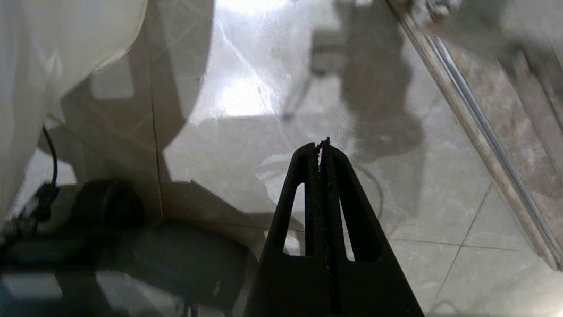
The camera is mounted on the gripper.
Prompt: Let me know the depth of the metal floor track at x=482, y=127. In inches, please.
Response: 20.9

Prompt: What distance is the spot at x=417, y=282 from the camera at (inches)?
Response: 28.8

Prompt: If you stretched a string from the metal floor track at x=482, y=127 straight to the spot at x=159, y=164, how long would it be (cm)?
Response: 54.9

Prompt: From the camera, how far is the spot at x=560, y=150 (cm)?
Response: 55.1

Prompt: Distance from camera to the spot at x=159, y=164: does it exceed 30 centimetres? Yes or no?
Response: Yes.

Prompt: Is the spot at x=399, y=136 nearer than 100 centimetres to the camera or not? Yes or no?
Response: Yes.

